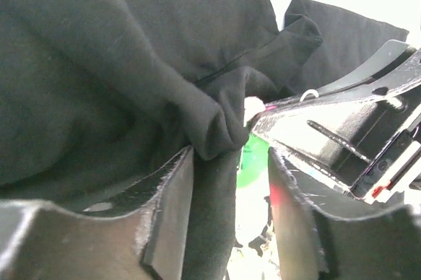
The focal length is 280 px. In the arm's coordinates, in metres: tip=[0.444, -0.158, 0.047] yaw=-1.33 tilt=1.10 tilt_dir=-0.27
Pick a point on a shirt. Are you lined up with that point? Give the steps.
Shirt: pixel (213, 130)
Going straight down, the gripper lands at: (229, 154)
Error right in the picture ≈ -0.013 m
Error up in the picture ≈ 0.014 m
Picture right, in the arm's axes = (cos(yaw), sin(yaw)) = (cos(-1.33), sin(-1.33)) = (0.238, -0.971)
Picture up, in the arm's axes = (-sin(yaw), cos(yaw)) = (0.971, 0.238)
Move = error right × picture right + error up × picture up = -0.013 × (0.238, -0.971) + 0.014 × (0.971, 0.238) = (0.011, 0.016) m
Target = tip + move = (0.444, -0.158) + (0.011, 0.016) = (0.455, -0.142) m
Length of the move = √(0.011² + 0.016²) = 0.019 m
Lined up (within 0.02 m)? 0.019 < 0.02, so yes
